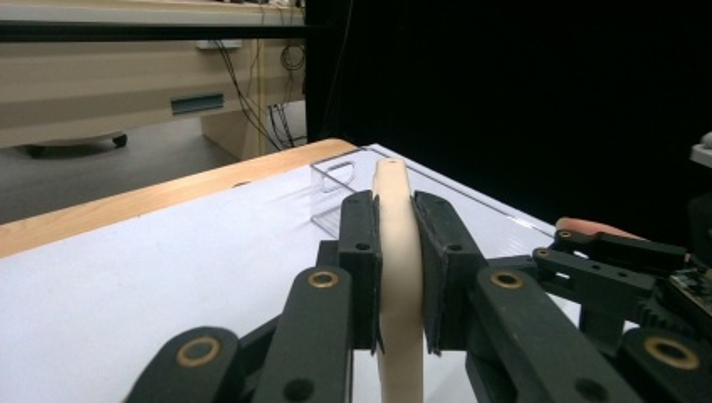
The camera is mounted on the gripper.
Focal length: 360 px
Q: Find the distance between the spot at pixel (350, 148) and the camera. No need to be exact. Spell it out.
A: Sixty-seven centimetres
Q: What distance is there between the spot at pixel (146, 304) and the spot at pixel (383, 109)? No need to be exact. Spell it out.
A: One hundred forty-three centimetres
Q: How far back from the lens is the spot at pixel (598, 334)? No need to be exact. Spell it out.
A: Sixteen centimetres
